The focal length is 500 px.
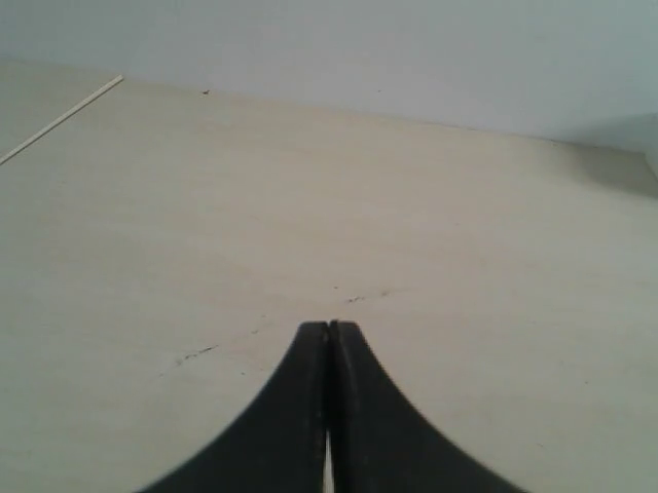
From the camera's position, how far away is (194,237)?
0.43 metres

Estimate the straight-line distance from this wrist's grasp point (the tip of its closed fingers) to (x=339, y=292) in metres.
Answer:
0.27

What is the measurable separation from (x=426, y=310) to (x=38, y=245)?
306 millimetres

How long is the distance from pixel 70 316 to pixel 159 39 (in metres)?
0.43

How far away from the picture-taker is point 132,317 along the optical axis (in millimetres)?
350

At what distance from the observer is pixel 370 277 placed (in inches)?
16.04

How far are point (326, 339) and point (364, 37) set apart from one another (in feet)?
1.89

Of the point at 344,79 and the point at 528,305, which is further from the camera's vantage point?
the point at 344,79

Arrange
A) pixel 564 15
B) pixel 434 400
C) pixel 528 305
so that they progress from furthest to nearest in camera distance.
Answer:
pixel 564 15 > pixel 528 305 > pixel 434 400

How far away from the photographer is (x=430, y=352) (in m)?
0.35

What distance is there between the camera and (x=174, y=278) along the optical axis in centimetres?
38.5

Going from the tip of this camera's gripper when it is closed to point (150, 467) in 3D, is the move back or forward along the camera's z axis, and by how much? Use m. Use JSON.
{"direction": "forward", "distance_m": 0.148}

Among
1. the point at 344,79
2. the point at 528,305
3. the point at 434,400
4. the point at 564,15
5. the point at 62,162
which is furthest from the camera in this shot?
the point at 344,79

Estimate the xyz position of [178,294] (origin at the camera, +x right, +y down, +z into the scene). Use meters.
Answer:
(-0.109, 0.052, 0.372)

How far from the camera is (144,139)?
0.56 m

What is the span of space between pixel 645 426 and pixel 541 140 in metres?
0.43

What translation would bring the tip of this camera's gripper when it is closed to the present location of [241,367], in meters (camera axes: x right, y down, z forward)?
(-0.057, 0.060, 0.205)

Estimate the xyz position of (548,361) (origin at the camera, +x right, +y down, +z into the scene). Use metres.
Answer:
(0.153, 0.095, 0.354)

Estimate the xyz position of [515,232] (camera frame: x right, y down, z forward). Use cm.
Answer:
(17.8, 0.8, 48.1)

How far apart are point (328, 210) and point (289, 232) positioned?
5.3cm

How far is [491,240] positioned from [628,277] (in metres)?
0.12

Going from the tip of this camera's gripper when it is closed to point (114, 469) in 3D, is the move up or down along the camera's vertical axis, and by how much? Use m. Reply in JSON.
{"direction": "down", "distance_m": 0.096}

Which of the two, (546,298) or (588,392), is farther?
(546,298)

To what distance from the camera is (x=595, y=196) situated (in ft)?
1.82

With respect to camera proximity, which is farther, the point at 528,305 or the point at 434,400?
the point at 528,305

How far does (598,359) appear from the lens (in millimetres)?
359

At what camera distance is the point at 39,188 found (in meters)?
0.47
